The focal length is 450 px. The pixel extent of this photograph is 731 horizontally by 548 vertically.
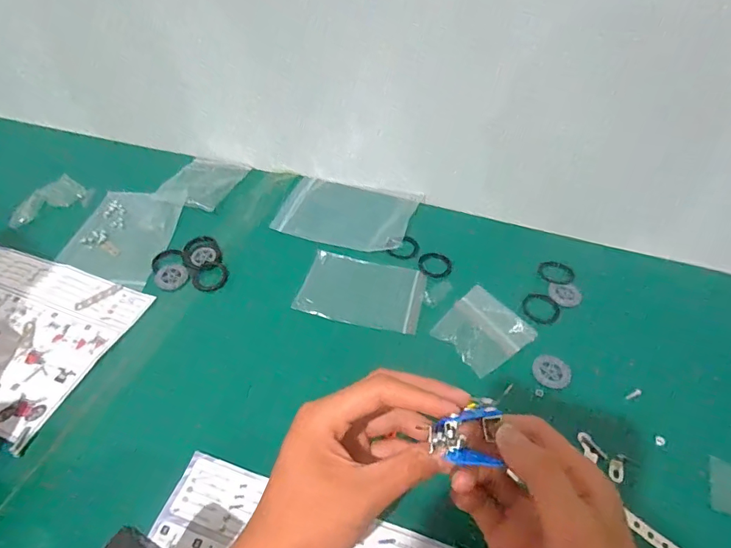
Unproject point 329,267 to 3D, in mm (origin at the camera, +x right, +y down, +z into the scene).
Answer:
(-39, -7, 495)

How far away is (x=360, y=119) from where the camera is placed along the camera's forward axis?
0.57m

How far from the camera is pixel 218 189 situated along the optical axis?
59.7 centimetres

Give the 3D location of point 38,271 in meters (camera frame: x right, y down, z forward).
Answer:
(-0.365, -0.003, 0.497)

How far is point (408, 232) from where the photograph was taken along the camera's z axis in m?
0.53

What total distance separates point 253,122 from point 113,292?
0.28m

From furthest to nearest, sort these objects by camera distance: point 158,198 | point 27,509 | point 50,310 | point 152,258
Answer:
point 158,198, point 152,258, point 50,310, point 27,509

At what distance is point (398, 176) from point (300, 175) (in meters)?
0.14

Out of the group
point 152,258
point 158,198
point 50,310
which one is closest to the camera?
point 50,310

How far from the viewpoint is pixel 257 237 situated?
1.743 feet

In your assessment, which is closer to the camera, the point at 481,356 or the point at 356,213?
the point at 481,356

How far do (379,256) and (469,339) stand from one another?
145mm

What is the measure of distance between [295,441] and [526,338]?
258mm

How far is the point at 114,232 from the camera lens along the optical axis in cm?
55.5

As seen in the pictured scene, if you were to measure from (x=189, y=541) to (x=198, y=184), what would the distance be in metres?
0.42

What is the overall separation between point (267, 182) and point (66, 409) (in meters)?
0.35

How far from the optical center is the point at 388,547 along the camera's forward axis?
0.32m

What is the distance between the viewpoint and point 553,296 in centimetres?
47.4

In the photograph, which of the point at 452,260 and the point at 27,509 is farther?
the point at 452,260

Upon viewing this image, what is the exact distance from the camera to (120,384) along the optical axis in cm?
40.6

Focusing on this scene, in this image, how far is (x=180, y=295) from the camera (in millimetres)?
476

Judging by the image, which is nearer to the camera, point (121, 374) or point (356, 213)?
point (121, 374)

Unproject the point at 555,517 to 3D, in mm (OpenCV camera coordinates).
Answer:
(91, 117, 214)
